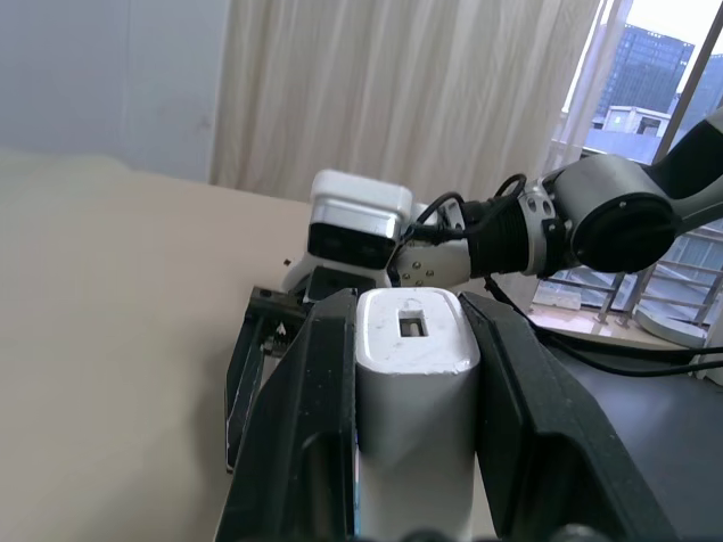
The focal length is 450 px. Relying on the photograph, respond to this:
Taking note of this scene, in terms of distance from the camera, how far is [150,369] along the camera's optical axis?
0.246 m

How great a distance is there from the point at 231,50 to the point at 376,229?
1.090 meters

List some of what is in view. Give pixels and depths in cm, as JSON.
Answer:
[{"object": "white charger", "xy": [413, 405], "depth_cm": 7.6}]

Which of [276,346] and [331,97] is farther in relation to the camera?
[331,97]

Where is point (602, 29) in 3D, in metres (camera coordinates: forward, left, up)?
(1.234, -0.671, 0.674)

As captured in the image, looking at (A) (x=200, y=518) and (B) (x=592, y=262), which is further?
(B) (x=592, y=262)

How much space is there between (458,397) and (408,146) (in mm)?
1191

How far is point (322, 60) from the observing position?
3.649 ft

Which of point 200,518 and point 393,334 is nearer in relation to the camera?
point 393,334

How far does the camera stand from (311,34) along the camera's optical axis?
1.095 metres

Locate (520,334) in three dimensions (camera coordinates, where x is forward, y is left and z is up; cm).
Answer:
(7.8, -2.8, -1.1)

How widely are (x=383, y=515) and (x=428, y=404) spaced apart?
0.094 ft

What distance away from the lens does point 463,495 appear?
0.277 ft

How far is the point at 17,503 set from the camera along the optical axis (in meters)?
0.163

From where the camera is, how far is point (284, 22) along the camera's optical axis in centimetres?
107.6

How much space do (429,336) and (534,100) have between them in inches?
50.22

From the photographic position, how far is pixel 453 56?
1117mm

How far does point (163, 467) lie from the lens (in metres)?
0.190
